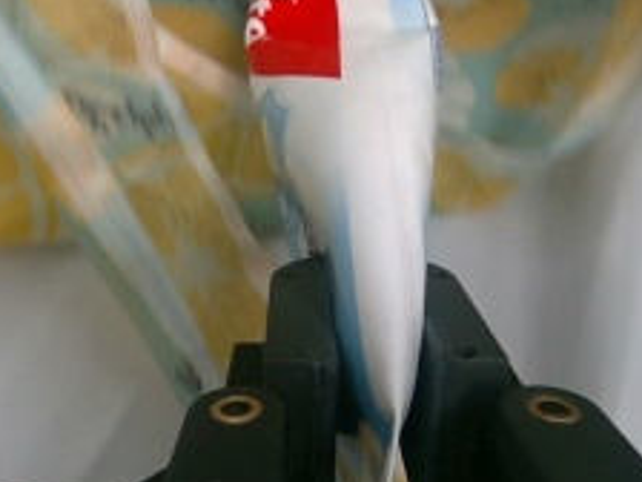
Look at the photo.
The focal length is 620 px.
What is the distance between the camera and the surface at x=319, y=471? Around 3.0 in.
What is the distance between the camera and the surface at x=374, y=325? Around 3.3 in.
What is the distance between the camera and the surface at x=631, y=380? Around 5.9 in.
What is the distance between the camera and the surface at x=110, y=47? Around 3.9 in.
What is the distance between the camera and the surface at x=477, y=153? Around 6.8 in.
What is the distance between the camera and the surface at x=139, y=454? Around 5.1 in.
